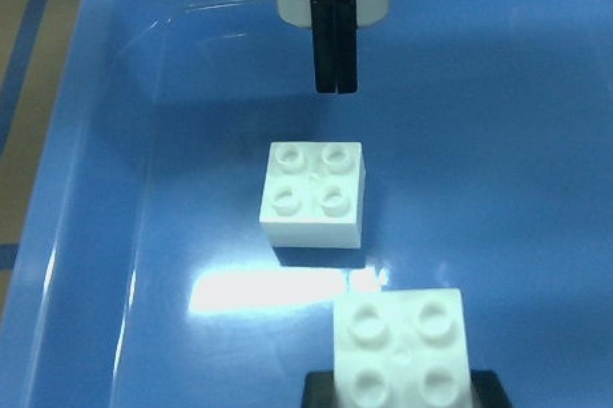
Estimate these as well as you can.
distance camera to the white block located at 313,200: 202 millimetres
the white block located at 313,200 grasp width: 33 millimetres
